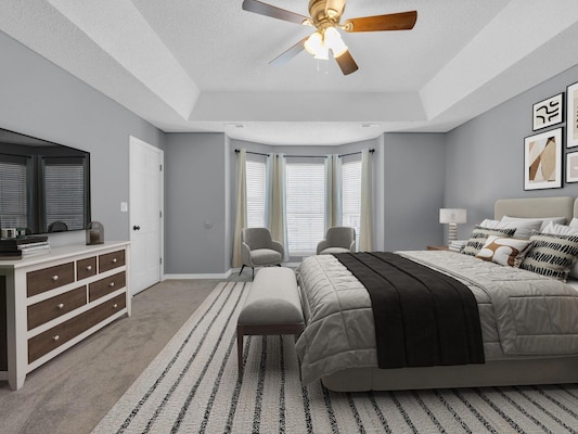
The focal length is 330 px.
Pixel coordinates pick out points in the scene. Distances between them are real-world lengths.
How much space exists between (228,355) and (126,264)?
1667mm

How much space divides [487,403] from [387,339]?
2.37ft

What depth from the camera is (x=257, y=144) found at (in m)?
6.50

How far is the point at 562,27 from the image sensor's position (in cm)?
240

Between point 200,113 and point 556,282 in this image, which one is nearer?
point 556,282

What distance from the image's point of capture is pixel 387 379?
2.02 metres

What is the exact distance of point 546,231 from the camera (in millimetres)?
2860

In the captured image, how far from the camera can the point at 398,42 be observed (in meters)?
3.32

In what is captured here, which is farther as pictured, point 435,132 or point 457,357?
point 435,132

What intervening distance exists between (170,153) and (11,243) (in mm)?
3488

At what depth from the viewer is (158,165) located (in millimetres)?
5263

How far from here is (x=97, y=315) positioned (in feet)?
9.95

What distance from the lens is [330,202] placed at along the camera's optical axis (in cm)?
659

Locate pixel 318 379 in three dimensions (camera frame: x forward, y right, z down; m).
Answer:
(1.99, 0.18, 0.98)

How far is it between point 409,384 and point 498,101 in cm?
366

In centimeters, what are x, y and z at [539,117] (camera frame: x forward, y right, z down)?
(341, 268, -106)

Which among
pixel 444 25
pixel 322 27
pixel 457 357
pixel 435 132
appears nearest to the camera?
pixel 457 357

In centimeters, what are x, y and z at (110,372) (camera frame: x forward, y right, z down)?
(239, -129, 112)

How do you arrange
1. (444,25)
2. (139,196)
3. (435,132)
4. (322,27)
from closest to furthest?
(322,27), (444,25), (139,196), (435,132)

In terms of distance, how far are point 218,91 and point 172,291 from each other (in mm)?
2950

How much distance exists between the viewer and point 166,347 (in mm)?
2798

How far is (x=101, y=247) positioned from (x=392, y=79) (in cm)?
392

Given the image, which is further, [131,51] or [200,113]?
[200,113]
